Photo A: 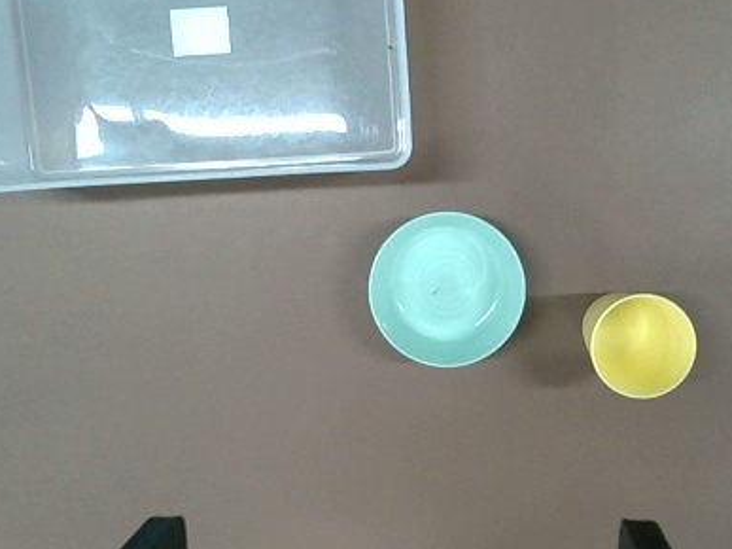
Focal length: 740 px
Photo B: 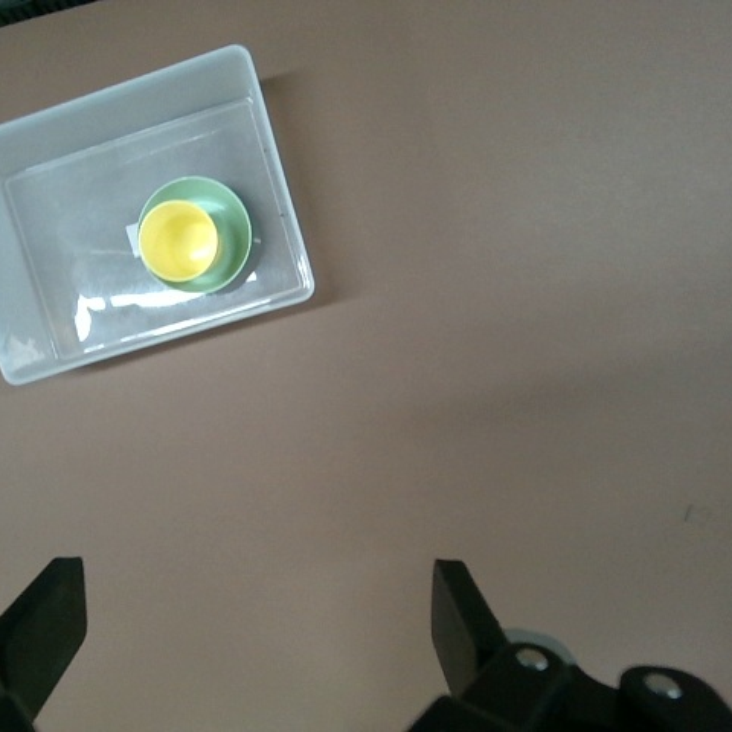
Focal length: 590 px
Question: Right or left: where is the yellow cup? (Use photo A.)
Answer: Right.

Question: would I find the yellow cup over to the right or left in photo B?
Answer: Left.

